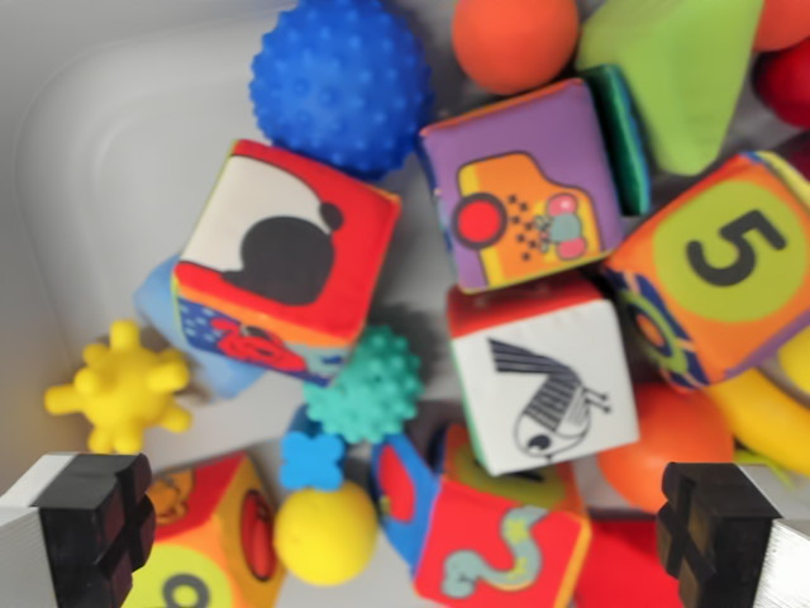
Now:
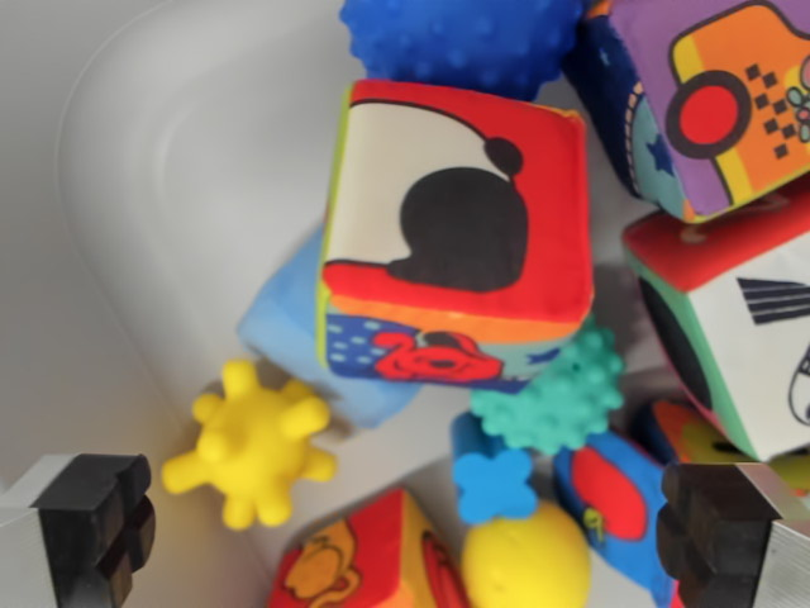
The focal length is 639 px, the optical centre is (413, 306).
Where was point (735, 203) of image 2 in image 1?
[490, 285]
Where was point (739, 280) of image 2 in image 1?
[489, 339]
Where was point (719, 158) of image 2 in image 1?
[482, 252]
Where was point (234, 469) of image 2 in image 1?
[102, 405]
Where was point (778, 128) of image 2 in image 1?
[525, 241]
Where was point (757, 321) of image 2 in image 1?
[498, 371]
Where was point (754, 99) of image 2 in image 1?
[511, 217]
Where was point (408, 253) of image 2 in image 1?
[240, 268]
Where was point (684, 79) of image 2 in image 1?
[464, 193]
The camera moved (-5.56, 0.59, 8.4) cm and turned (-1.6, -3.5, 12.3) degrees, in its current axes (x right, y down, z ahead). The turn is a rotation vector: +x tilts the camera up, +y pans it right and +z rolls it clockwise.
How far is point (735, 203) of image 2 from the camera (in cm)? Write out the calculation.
Same point in image 1: (490, 285)
Lens distortion: small
Without the rotation = (490, 285) rotated by (1.6, 3.5, -12.3) degrees = (522, 247)
Parallax in x = 522 - 735 = -213 px
Pixels from centre = 522 - 413 = 109 px
Depth = (focal length × move right - pixels from centre × move ahead) / parallax = (639 × (-5.56) - 109 × 8.4) / (-213) = (-3552.84 - 915.6) / (-213) = -4468.44 / (-213) = 21.0 cm
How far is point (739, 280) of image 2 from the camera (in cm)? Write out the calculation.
Same point in image 1: (489, 339)
Lens distortion: small
Without the rotation = (489, 339) rotated by (1.6, 3.5, -12.3) degrees = (532, 300)
Parallax in x = 532 - 739 = -207 px
Pixels from centre = 532 - 413 = 119 px
Depth = (focal length × move right - pixels from centre × move ahead) / parallax = (639 × (-5.56) - 119 × 8.4) / (-207) = (-3552.84 - 999.6) / (-207) = -4552.44 / (-207) = 22.0 cm
